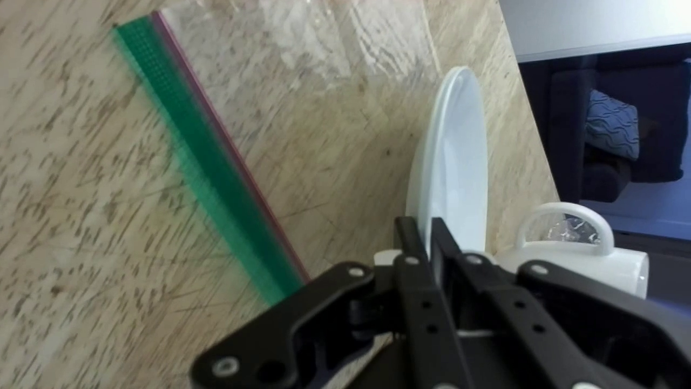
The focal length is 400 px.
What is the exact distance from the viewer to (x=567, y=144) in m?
2.355

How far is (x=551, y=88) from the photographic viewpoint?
228.6cm

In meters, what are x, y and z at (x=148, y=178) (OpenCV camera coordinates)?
(-0.069, -0.006, 0.137)

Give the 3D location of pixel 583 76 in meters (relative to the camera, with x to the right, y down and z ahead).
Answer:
(1.301, -0.665, 2.197)

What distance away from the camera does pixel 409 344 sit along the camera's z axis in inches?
3.24

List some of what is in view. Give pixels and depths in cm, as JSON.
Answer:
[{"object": "green strip", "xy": [211, 151], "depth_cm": 15.3}]

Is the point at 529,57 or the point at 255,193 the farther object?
the point at 529,57

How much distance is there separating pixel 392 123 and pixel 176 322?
15.4 cm

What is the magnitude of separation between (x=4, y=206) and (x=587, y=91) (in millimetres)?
2642

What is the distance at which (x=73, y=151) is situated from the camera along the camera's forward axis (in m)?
0.120

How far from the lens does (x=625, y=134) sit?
2263 millimetres

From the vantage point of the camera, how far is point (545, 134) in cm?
240.8

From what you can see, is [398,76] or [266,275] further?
[398,76]

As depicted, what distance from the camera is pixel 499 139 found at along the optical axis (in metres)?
0.353

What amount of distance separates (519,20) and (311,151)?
1.721 feet

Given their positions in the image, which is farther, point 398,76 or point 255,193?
point 398,76

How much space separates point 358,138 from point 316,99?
0.120ft

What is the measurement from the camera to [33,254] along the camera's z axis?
4.56 inches
